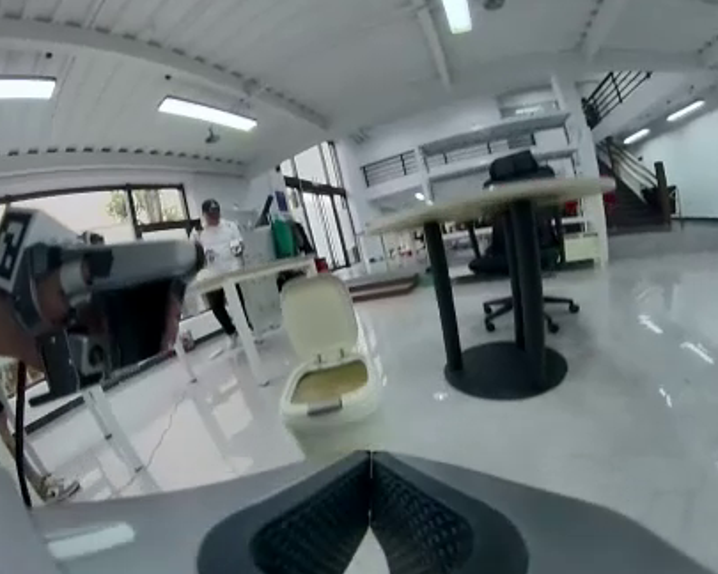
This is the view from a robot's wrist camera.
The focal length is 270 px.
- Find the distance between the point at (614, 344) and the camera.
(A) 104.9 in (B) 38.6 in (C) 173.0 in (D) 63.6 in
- B
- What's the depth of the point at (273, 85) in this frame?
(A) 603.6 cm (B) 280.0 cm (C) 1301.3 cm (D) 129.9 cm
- B
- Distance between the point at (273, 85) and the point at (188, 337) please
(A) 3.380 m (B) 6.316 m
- A
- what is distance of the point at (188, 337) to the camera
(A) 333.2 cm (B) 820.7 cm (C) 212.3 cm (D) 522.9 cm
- A
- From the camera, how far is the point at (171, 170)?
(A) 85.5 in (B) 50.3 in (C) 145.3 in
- C
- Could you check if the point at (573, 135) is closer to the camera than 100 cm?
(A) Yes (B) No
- B
